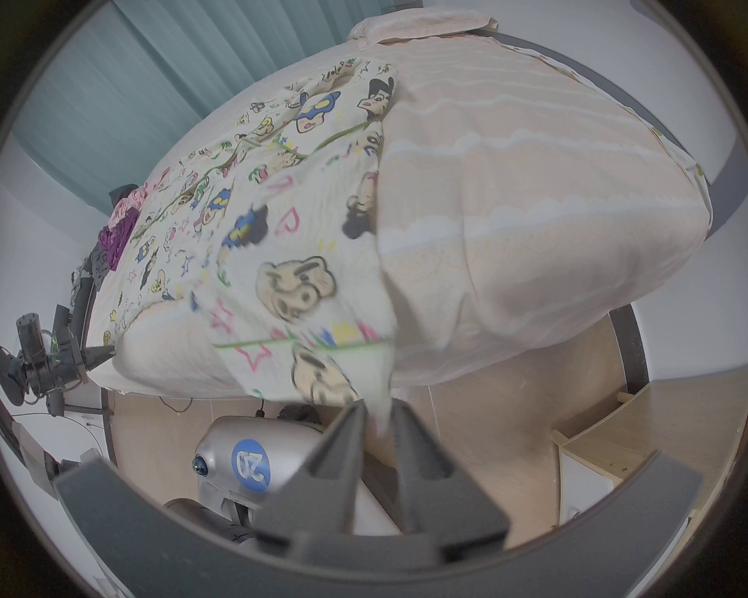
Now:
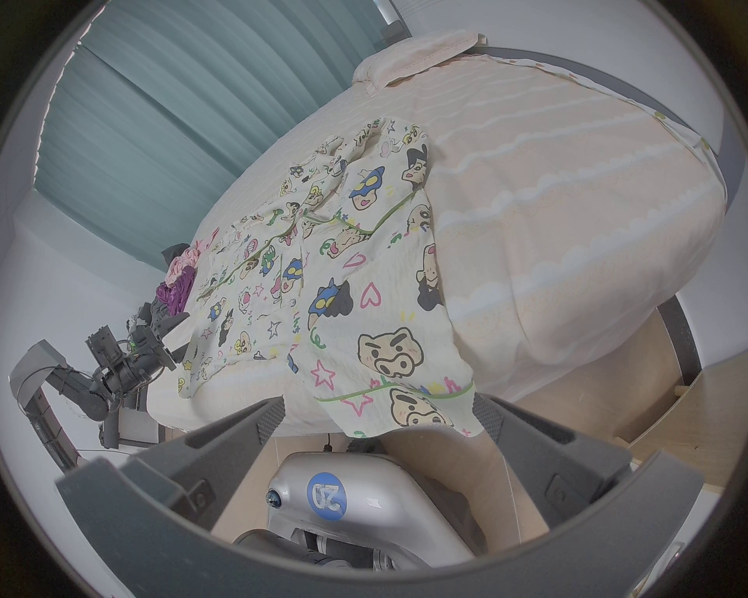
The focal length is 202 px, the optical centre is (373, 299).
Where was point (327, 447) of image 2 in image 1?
[259, 413]
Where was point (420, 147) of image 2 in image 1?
[386, 79]
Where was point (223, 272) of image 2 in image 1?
[159, 209]
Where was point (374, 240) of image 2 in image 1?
[308, 163]
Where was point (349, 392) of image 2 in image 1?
[246, 339]
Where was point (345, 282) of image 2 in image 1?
[264, 206]
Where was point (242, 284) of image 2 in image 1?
[172, 219]
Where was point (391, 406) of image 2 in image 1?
[293, 367]
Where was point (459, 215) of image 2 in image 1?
[413, 147]
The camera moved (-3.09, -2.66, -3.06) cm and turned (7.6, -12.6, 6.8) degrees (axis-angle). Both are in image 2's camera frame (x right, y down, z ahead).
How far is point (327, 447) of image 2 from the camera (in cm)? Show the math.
Same point in image 1: (259, 413)
Lens distortion: too large to triangulate
Depth: about 47.5 cm
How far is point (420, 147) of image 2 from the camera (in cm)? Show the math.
Same point in image 1: (386, 79)
Lens distortion: too large to triangulate
Depth: about 18.6 cm
